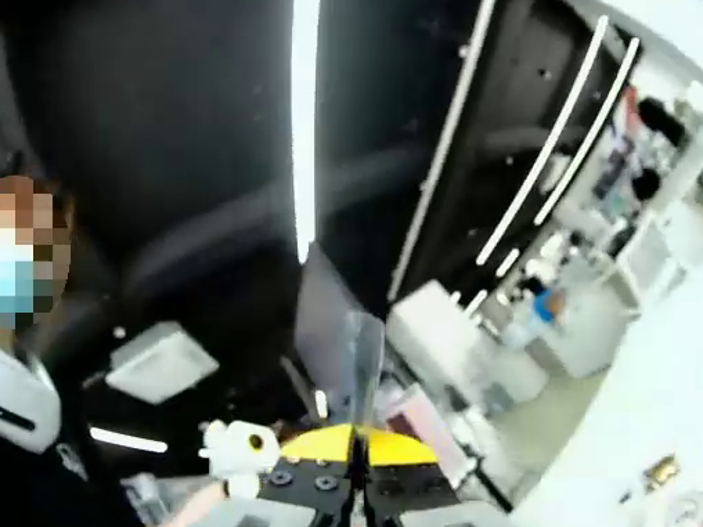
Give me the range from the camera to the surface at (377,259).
Its depth is about 155.1 inches.
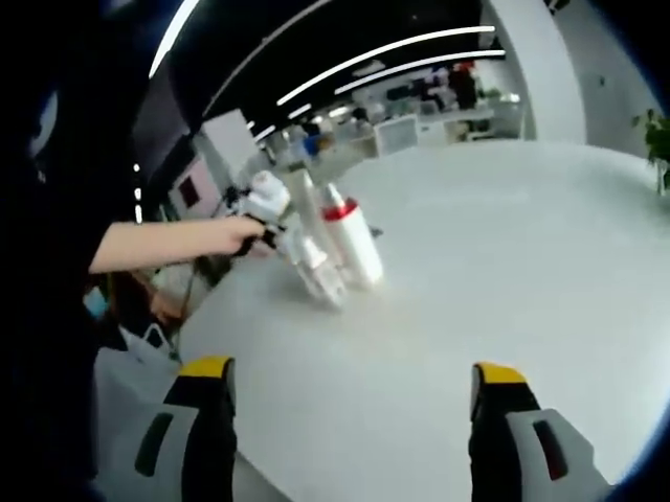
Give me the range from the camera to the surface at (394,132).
Its depth is about 61.2 inches.
